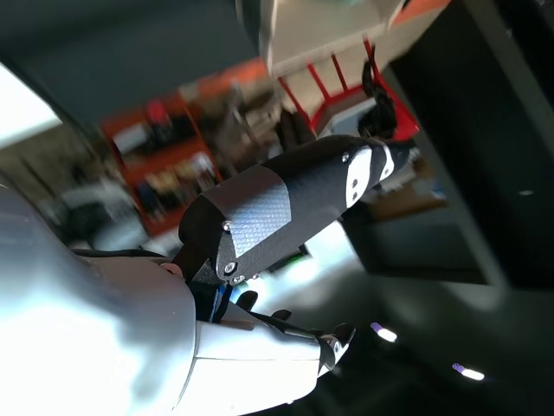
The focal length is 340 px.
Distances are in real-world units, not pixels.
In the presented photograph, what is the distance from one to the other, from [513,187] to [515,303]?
3.635 ft

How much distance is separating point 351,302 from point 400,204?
1.67 metres

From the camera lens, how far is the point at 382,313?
501.4 cm

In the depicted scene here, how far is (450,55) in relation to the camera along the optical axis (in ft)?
8.75

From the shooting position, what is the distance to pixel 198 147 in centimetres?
168.7

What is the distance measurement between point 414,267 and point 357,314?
1171 mm

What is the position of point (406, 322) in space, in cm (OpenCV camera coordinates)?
(169.8, 150.6, 454.4)

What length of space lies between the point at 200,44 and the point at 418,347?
488.2cm

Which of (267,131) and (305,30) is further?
(267,131)

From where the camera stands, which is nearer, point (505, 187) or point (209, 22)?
point (209, 22)

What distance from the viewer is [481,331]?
11.331 ft

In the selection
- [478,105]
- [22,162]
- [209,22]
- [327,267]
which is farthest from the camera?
[327,267]

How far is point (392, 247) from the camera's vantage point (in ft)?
14.97

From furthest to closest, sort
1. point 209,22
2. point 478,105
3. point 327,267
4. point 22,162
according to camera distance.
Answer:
point 327,267 > point 478,105 > point 22,162 > point 209,22

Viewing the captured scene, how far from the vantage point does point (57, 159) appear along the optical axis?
1.74m

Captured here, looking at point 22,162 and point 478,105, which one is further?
point 478,105

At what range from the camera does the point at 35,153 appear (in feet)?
5.39

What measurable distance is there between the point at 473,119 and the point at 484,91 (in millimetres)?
233

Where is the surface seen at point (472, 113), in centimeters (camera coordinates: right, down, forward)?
(152.4, -76.1, 267.5)

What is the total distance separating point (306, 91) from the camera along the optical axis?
281.6 centimetres

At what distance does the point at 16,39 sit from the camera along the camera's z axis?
0.33 metres

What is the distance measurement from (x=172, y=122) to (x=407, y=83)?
239.8 cm

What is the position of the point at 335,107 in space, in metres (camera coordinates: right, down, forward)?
(0.322, -0.594, 1.961)
